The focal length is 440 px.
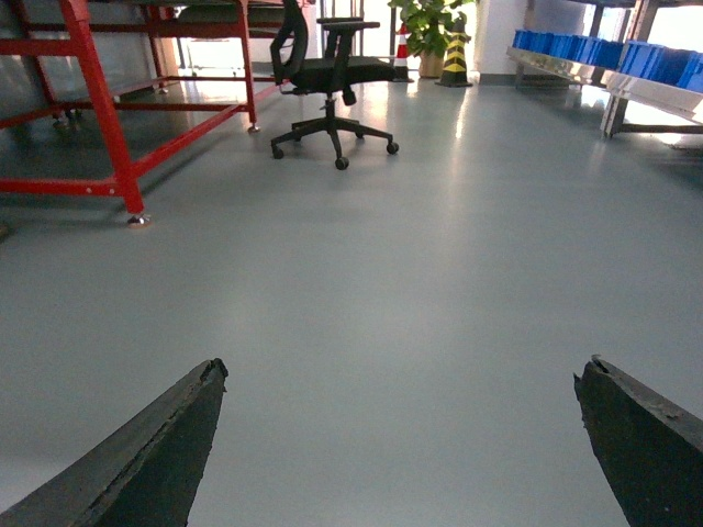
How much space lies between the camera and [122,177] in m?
1.456

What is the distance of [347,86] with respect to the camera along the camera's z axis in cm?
214.8

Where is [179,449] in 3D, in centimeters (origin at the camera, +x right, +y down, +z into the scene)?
(-3.3, 3.3, 8.2)

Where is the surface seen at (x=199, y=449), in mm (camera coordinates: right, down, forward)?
(-32, 36, 90)

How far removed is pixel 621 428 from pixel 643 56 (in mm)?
2673

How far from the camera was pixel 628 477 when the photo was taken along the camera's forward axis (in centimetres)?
8.3

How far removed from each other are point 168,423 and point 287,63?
85.19 inches

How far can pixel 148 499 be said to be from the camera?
74mm

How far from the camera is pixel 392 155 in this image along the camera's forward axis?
2278 millimetres

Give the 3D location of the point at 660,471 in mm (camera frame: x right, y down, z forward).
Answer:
(52, 34, 75)

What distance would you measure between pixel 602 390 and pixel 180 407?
0.083 metres

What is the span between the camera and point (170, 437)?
0.080m

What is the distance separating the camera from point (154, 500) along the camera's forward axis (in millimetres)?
76

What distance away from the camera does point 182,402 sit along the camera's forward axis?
0.274 feet

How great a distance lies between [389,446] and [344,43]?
1.733m

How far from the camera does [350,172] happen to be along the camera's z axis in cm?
203.2
